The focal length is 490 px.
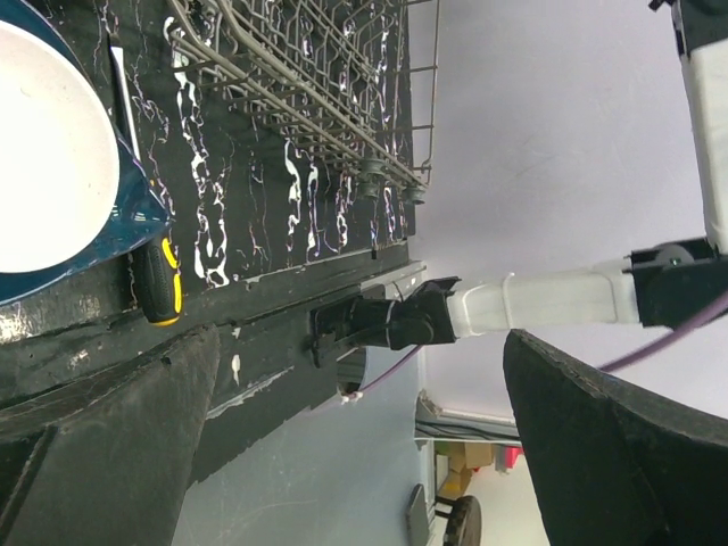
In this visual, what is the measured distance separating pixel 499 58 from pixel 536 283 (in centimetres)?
44.9

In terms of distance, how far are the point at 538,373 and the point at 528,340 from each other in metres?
0.01

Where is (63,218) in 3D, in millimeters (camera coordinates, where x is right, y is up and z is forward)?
(-149, 27, 243)

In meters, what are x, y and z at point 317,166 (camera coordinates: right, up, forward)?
(-0.053, 0.124, 0.574)

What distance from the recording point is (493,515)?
2.32 m

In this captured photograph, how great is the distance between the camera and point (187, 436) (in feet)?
0.41

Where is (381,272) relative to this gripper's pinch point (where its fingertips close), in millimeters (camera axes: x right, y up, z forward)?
(29, 20, 619)

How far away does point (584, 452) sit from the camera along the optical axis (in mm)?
94

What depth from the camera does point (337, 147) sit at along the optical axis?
526mm

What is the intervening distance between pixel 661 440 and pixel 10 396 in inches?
13.19

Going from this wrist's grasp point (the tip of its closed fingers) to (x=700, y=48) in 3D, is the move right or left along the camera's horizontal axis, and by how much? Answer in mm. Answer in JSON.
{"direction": "right", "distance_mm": 266}

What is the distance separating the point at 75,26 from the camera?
307 millimetres

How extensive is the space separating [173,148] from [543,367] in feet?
1.14

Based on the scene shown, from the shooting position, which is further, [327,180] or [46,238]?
[327,180]

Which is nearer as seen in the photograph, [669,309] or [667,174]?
[669,309]

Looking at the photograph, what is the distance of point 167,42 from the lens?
0.37 m

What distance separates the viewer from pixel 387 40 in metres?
0.74

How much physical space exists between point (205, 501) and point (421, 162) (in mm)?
640

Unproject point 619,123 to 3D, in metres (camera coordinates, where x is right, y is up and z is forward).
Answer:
(0.381, 0.223, 0.729)

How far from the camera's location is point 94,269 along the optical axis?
0.32 meters

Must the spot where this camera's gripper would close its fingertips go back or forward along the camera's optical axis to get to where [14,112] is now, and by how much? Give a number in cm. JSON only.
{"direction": "forward", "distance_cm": 7.4}

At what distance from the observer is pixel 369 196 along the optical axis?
63.6 cm

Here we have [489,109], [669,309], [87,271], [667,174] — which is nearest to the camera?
[87,271]

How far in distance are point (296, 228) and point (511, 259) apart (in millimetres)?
435

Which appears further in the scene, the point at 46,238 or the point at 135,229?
the point at 135,229

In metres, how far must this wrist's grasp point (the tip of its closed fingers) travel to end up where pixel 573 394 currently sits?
0.07

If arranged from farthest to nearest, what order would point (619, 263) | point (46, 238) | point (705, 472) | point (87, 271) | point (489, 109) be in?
point (489, 109) → point (619, 263) → point (87, 271) → point (46, 238) → point (705, 472)
